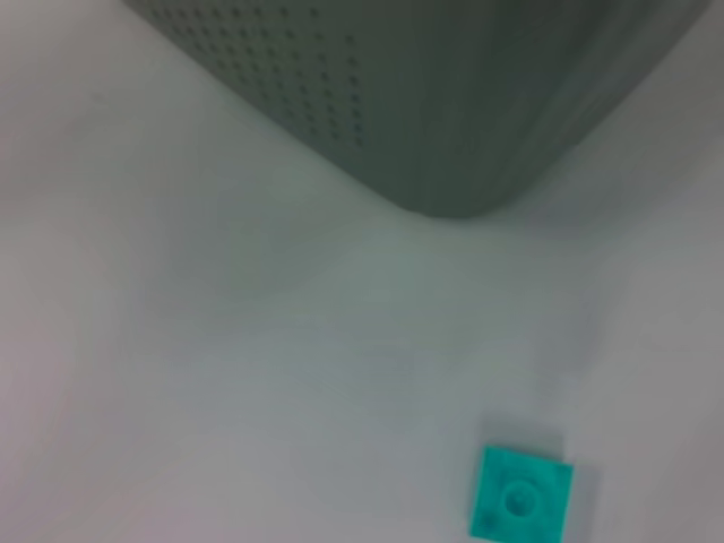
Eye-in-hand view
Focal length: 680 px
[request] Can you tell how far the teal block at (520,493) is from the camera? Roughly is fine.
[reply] It's 26 cm away.
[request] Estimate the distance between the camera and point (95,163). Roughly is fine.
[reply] Roughly 29 cm from the viewpoint.
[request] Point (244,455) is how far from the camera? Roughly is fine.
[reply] Depth: 27 cm.
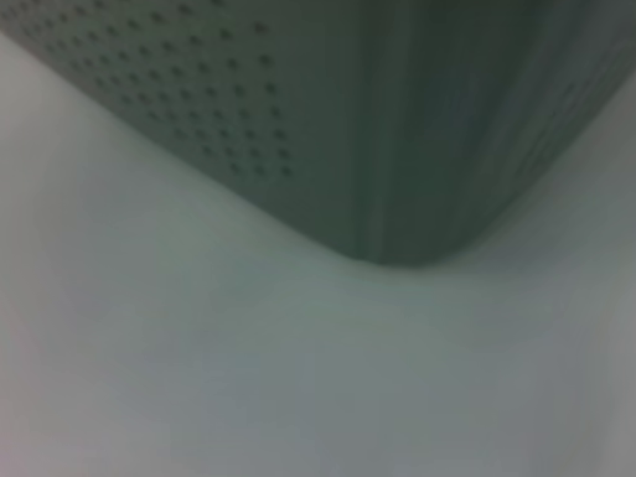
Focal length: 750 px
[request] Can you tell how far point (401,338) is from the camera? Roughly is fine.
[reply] It's 25 cm away.
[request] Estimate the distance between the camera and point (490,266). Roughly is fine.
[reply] Roughly 26 cm from the viewpoint.
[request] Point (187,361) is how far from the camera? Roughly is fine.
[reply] Depth: 25 cm.
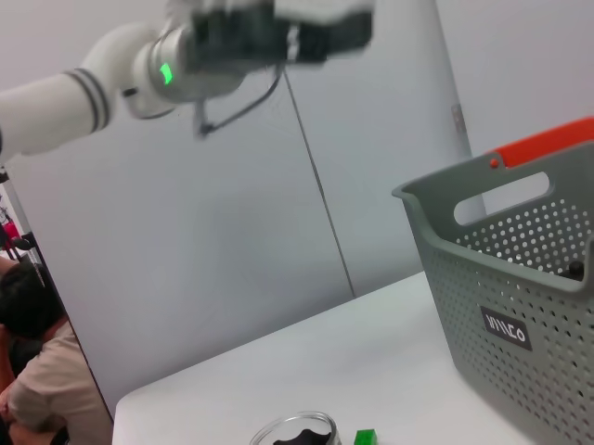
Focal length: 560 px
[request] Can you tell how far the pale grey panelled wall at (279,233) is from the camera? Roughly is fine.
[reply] It's 86 cm away.
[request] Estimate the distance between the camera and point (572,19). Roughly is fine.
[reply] Roughly 64 cm from the viewpoint.
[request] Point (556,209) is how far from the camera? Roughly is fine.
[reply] Depth: 60 cm.
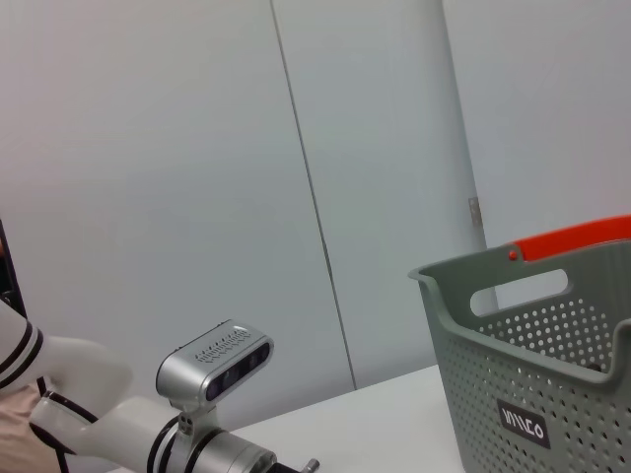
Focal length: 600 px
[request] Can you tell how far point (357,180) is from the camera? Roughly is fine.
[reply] It's 88 cm away.
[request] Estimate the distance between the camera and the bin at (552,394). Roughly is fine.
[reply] Roughly 37 cm from the viewpoint.
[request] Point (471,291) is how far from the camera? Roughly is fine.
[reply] Depth: 59 cm.
